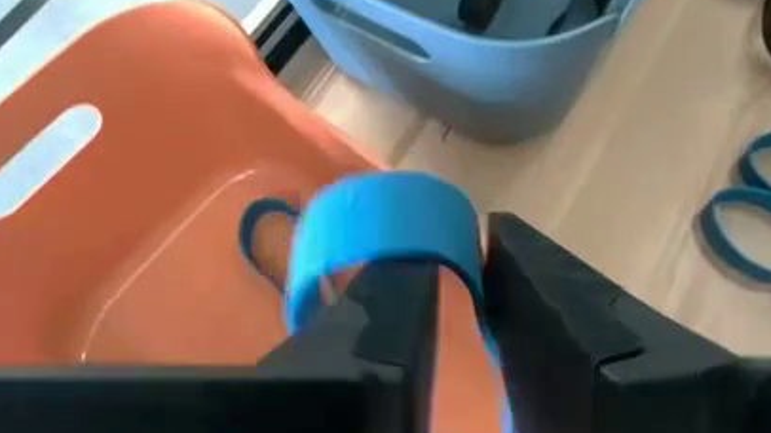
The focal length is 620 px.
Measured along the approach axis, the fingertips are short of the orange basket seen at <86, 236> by 157 millimetres.
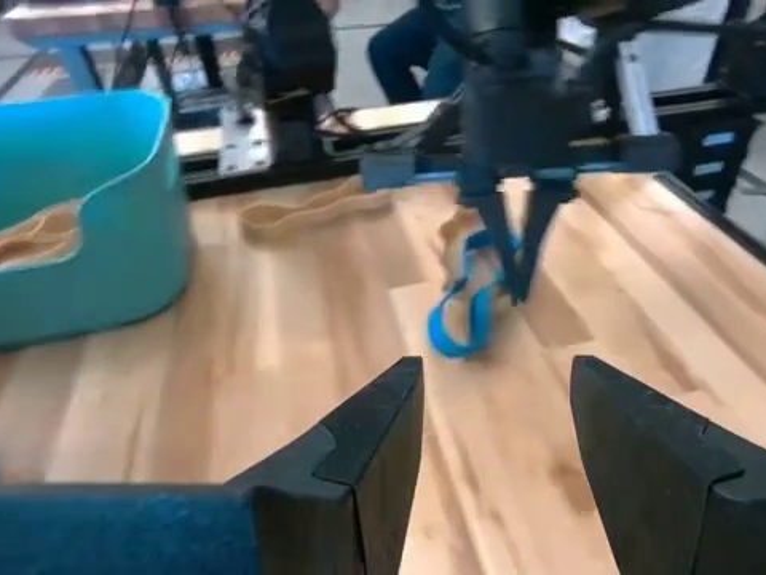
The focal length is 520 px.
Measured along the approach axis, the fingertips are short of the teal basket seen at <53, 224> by 294 millimetres.
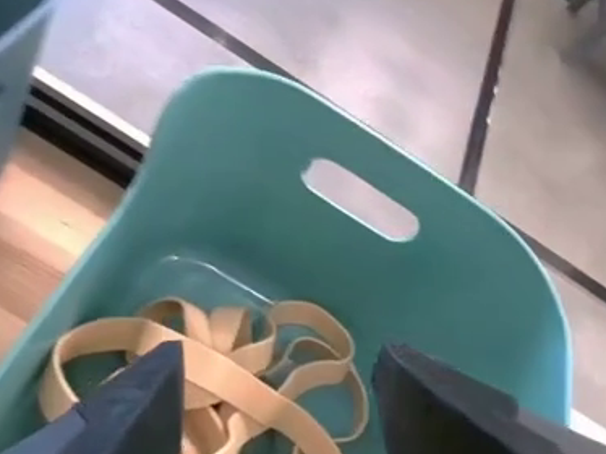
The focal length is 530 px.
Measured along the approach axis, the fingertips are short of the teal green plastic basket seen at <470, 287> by 129 millimetres.
